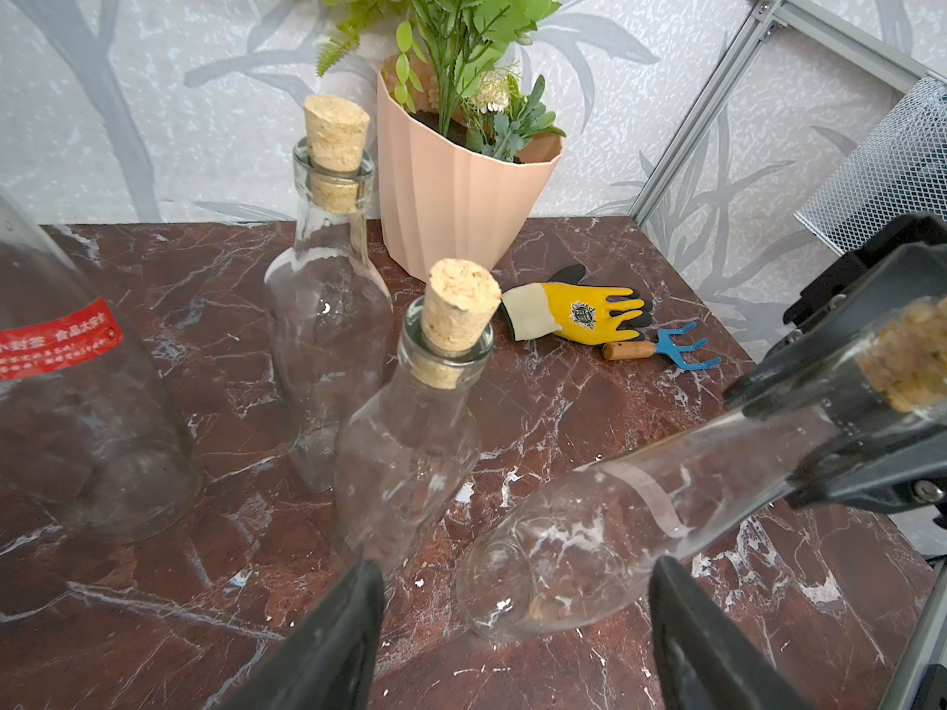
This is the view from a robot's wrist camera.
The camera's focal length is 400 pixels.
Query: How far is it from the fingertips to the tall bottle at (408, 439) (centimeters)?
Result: 7.6 centimeters
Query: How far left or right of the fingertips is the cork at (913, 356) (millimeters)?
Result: right: 97 millimeters
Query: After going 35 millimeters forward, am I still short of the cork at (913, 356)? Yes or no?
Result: no
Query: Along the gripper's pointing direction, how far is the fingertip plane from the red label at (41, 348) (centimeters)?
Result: 7.4 centimeters
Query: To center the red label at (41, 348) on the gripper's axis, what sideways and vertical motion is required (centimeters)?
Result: left: 18.0 centimeters, up: 2.1 centimeters
